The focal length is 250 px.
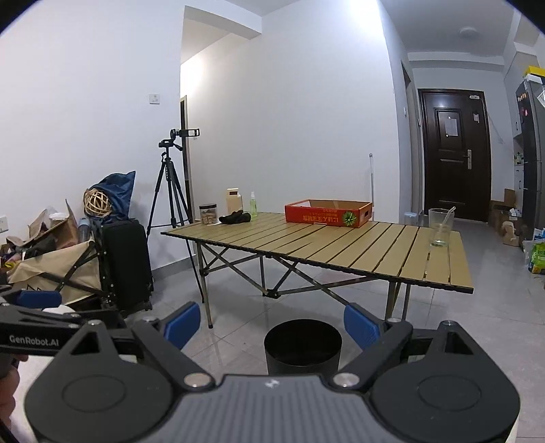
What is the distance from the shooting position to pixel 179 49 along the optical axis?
61.44 inches

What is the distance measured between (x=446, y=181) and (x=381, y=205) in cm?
243.9

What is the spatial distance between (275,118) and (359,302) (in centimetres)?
205.0

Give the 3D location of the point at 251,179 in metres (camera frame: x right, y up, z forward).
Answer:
(-0.249, 0.779, 2.877)

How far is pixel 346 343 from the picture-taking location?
1.02m

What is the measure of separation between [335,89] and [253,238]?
1.89 m

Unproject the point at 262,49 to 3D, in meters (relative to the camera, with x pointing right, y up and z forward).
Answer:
(-0.117, 2.266, 2.278)

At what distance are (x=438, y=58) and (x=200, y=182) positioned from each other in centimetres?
433.5

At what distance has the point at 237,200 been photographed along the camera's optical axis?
4.351 ft

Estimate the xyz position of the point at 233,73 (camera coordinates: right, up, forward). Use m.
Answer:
(-0.490, 2.159, 2.620)

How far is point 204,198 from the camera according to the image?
355.5 cm

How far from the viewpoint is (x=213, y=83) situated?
9.456ft

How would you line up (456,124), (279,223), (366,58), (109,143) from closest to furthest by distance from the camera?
1. (279,223)
2. (109,143)
3. (366,58)
4. (456,124)

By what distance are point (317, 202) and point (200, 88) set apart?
3.03 meters

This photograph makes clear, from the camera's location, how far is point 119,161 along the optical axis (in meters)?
1.44

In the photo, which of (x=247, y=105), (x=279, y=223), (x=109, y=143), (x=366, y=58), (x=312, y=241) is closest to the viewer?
(x=312, y=241)

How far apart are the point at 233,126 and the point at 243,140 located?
271 mm

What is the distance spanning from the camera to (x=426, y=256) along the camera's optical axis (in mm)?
599

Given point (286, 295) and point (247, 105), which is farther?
point (247, 105)

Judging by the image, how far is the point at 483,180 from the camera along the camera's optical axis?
114.40 inches

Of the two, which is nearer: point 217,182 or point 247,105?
point 247,105

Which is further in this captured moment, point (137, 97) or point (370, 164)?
point (370, 164)

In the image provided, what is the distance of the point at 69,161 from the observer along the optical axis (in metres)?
1.15
